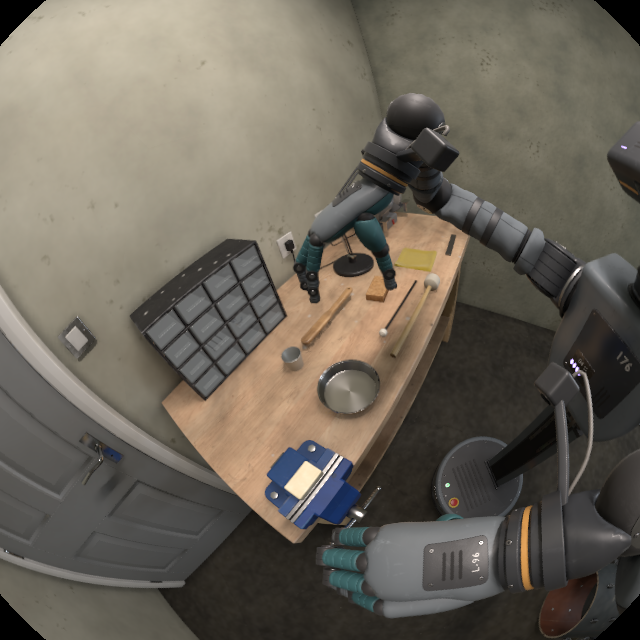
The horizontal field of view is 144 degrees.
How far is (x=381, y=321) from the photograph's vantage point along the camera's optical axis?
0.76 m

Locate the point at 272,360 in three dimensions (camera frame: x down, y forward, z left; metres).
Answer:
(0.122, 0.747, 0.143)

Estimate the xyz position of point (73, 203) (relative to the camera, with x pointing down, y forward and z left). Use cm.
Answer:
(-28.4, 36.0, 60.0)

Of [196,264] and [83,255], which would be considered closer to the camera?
[83,255]

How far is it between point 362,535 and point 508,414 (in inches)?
61.38

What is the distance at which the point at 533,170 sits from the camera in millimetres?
914

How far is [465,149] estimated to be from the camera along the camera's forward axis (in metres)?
1.11

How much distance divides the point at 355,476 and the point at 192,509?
0.74m

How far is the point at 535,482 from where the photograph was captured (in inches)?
31.91

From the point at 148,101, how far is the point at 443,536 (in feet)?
3.14

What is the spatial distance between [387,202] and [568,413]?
2.213 ft

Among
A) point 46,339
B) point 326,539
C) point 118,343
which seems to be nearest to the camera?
point 46,339

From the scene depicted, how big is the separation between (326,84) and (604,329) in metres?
1.36

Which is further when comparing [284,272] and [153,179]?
[284,272]

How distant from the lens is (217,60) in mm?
464

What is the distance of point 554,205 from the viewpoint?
94.6cm

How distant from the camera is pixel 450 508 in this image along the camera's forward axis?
30.26 inches

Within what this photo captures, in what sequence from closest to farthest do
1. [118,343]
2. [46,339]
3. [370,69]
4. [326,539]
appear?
[46,339]
[118,343]
[326,539]
[370,69]

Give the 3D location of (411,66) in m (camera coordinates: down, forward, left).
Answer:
(-1.503, 0.893, -0.542)

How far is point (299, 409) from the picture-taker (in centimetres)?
60.5

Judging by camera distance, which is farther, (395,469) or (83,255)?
(395,469)

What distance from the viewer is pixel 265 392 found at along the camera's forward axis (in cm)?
66.6

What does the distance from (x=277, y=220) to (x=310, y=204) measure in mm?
207
